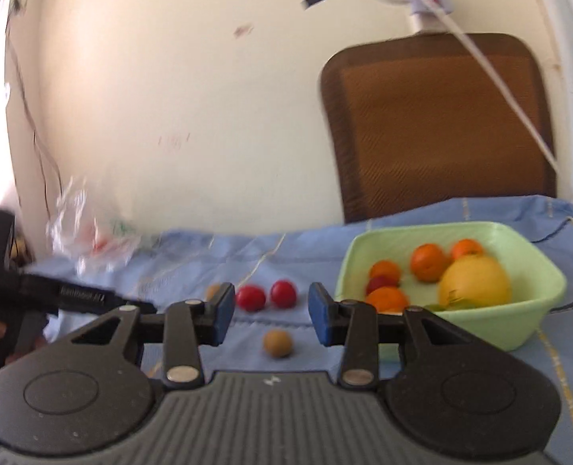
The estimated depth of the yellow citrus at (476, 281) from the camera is 175 mm.
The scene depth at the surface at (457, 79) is 340 mm.
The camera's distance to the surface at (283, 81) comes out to 448 mm.
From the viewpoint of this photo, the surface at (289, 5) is 396 mm away.
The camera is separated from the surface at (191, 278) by 409 mm.
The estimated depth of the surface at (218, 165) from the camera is 539 mm.
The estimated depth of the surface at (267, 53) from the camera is 438 mm.
